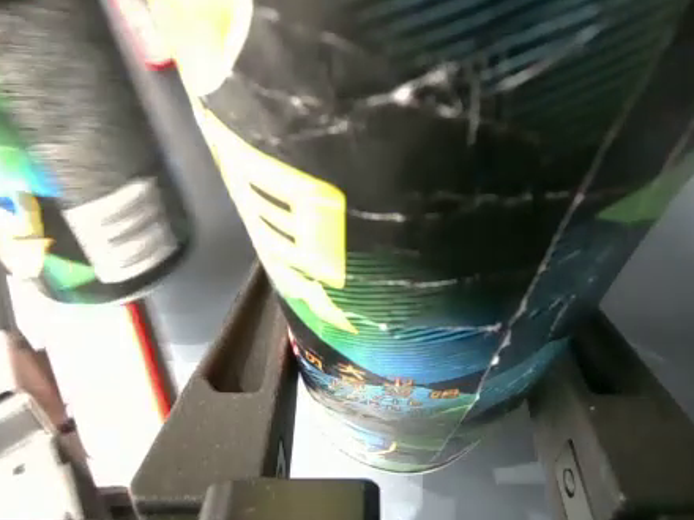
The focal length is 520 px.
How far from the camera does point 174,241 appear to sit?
16.9 centimetres

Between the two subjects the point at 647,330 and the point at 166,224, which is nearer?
the point at 166,224

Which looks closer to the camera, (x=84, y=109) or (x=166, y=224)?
(x=84, y=109)

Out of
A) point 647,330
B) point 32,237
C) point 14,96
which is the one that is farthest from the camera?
point 647,330

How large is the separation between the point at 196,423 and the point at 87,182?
0.284 ft

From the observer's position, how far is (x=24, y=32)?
0.112m

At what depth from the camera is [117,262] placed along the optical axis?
0.523 feet

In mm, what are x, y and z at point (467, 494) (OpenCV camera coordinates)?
(45, 87, 191)

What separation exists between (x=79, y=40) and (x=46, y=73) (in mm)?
11

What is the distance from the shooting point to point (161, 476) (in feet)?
0.244

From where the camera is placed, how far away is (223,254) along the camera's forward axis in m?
0.251

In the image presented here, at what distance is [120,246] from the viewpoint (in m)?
0.157

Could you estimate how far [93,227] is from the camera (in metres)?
0.149

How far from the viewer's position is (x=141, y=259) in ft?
0.534

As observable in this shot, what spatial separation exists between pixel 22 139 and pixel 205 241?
0.430ft

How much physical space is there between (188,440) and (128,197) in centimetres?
9.1

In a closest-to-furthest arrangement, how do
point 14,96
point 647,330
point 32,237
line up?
point 14,96 < point 32,237 < point 647,330

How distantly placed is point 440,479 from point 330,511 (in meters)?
0.142

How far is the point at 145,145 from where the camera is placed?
149 mm

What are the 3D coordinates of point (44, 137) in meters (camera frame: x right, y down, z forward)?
(-0.073, -0.030, 0.128)

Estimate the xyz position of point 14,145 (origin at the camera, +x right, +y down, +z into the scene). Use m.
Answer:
(-0.079, -0.027, 0.126)

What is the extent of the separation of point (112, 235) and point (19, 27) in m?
0.060

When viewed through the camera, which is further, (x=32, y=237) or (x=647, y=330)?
(x=647, y=330)
